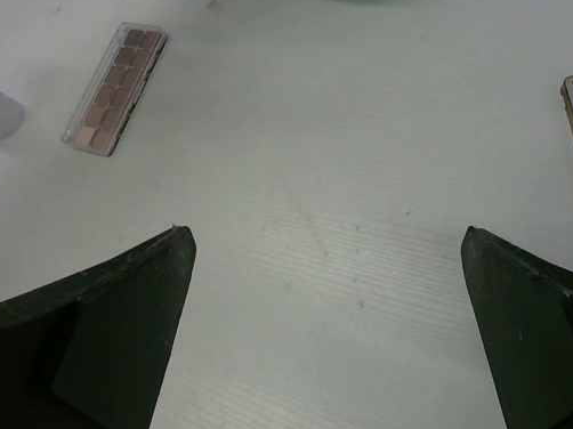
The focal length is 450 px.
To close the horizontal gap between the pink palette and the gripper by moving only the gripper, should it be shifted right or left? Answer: left
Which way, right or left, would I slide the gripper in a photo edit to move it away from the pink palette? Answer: right
